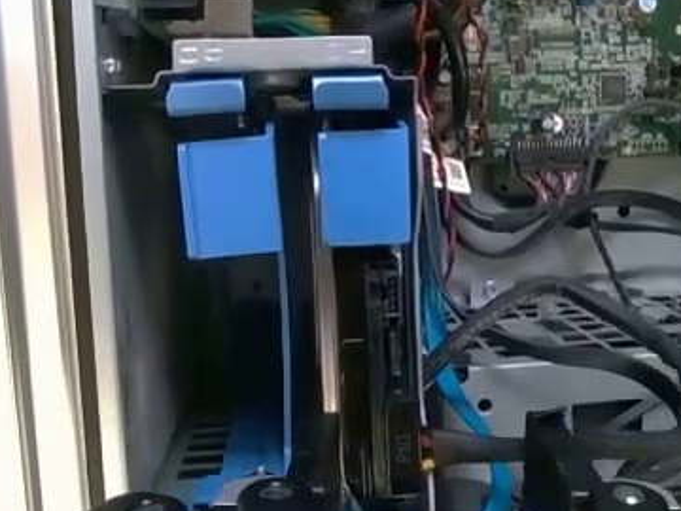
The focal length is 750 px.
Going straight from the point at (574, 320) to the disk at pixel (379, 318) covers 12.1 centimeters.
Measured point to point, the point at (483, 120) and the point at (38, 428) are 22.5 centimeters apart.
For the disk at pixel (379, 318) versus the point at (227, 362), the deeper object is the point at (227, 362).
